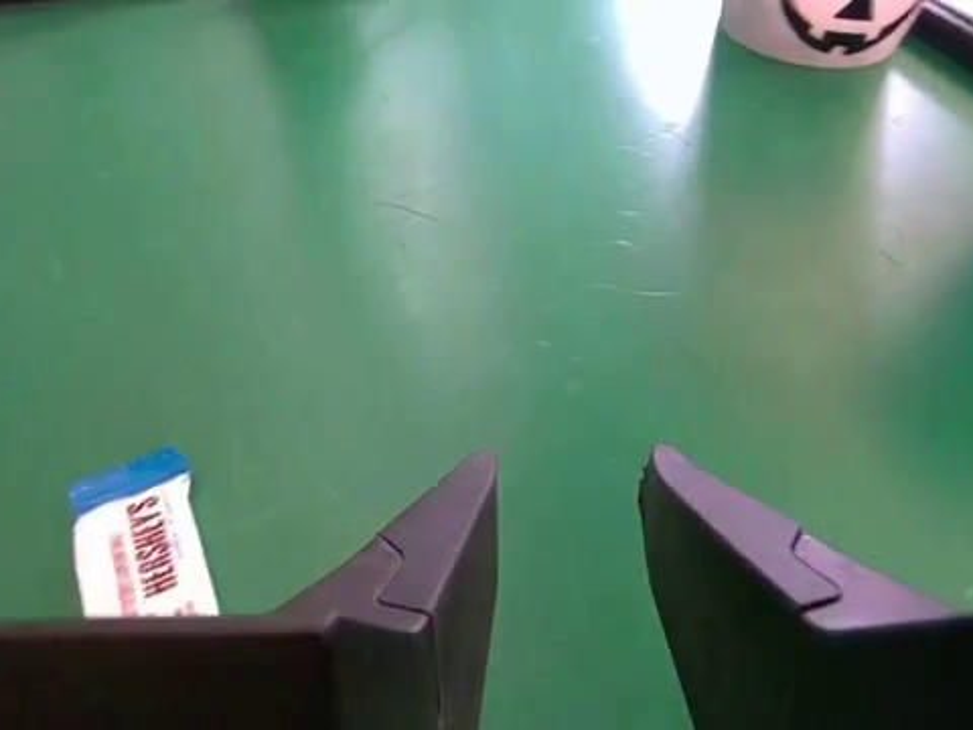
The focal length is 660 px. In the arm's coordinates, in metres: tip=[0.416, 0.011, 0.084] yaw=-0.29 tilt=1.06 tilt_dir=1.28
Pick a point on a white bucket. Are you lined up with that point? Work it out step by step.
White bucket: at (824, 33)
Going straight down, the gripper lands at: (552, 649)
Offset right in the image ≈ 0.161 m
Offset up in the image ≈ 0.326 m
Image right, in the arm's axes = (cos(yaw), sin(yaw)) = (cos(-0.29), sin(-0.29)) = (0.958, -0.286)
Image up, in the arm's axes = (-sin(yaw), cos(yaw)) = (0.286, 0.958)
Move = offset right × image right + offset up × image up = 0.161 × (0.958, -0.286) + 0.326 × (0.286, 0.958) = (0.247, 0.266) m
Target = tip + move = (0.416, 0.011) + (0.247, 0.266) = (0.663, 0.277) m
Distance to move = √(0.247² + 0.266²) = 0.363 m
Lined up (within 0.02 m)? 0.363 ≥ 0.02, so no
